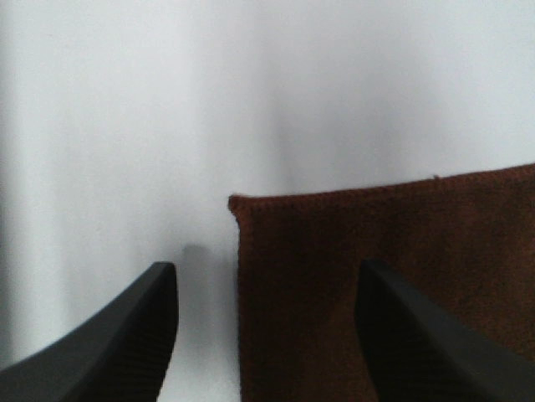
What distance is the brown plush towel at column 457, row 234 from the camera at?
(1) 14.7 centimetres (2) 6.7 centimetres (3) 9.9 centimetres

1

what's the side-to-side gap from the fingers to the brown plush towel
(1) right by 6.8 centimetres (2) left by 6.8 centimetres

1

